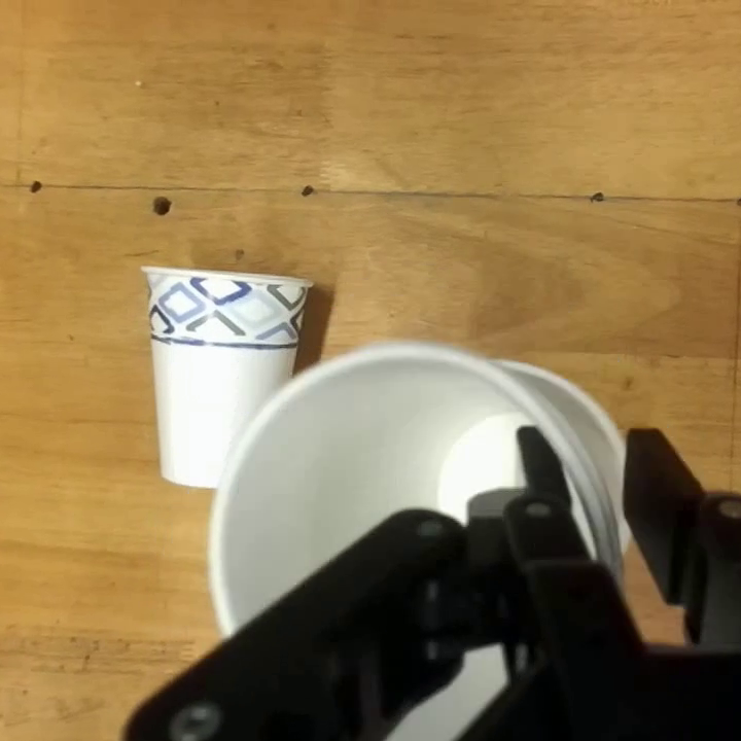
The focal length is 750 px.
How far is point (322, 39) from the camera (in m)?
0.38
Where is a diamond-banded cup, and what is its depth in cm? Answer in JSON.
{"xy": [218, 401], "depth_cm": 32.9}
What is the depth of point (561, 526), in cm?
12.3
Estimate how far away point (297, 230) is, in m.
0.38
